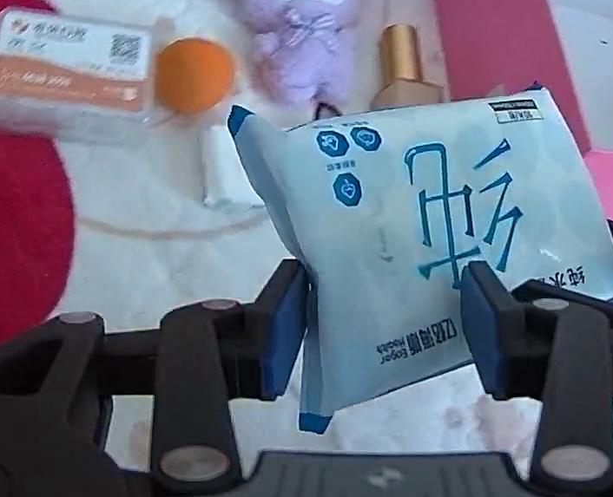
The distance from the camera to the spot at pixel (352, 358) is 142mm.
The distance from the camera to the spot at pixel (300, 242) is 139mm.
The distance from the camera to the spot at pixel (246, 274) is 327mm.
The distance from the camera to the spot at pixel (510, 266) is 162mm.
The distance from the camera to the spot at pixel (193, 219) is 327mm.
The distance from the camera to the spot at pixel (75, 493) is 61mm.
